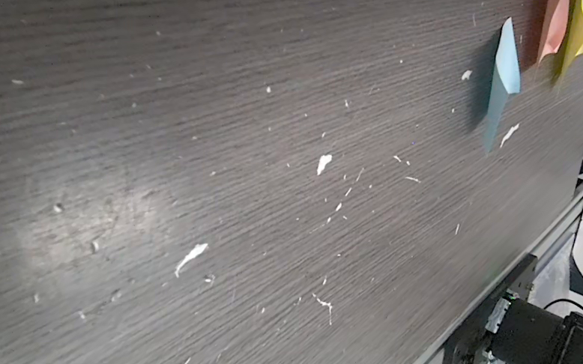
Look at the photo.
- Given 40 cm, is pixel (333,34) nearer the camera than that? Yes or no?
- Yes
- Given 38 cm, is pixel (364,213) nearer the camera than that? Yes or no?
- Yes
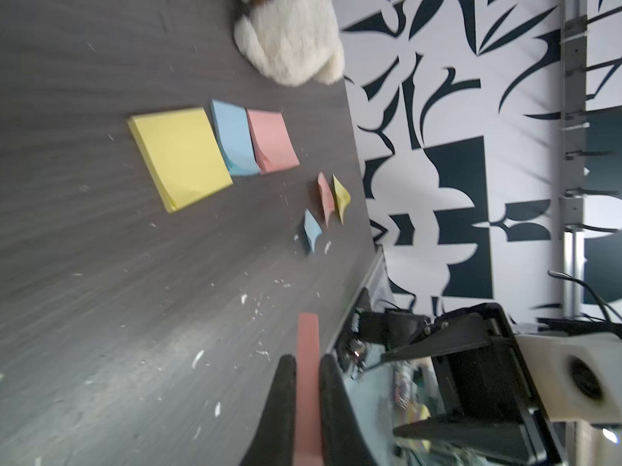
- Given 9.4 cm, is pixel (51,190) nearer the camera than that? Yes or no?
- No
- Given 34 cm, is pixel (377,381) nearer the camera than that? Yes or no?
- No
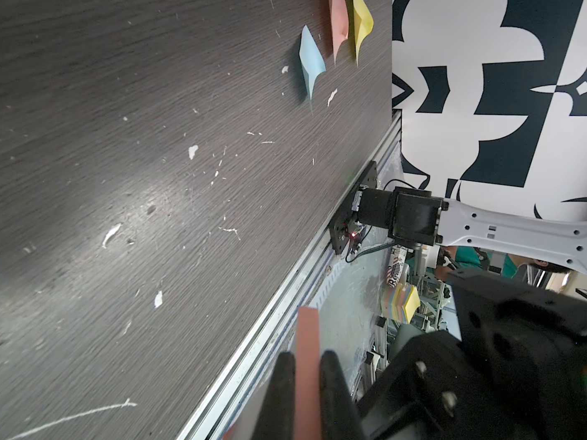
- Given 13 cm, is pixel (104,363) nearer the camera than that? Yes or no?
- No
- Given 10 cm, is pixel (212,169) nearer the camera than that? Yes or no?
- No
